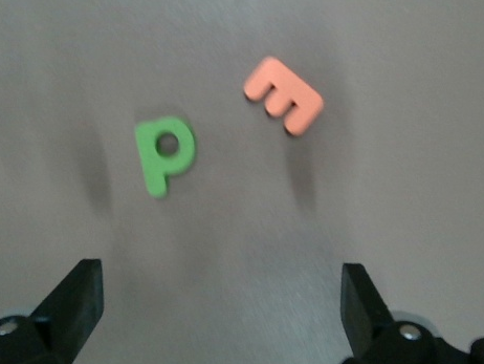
<question>If only the left half of the picture were blacked out, would the green letter located at 157,165 be mostly blacked out too?</question>
<answer>Yes.</answer>
<question>If someone said the green letter located at 157,165 is to the right of the orange letter located at 290,91 in this photo, would they be wrong?</question>
<answer>Yes.</answer>
<question>With y measured upward from the image's bottom edge, which of the orange letter located at 290,91 or the green letter located at 157,165 comes first when sorting by y descending?</question>
<answer>The orange letter.</answer>
<question>If the photo is trimmed a little at a time from the top, which of the green letter located at 157,165 or the orange letter located at 290,91 gets cut off first?</question>
<answer>The orange letter.</answer>
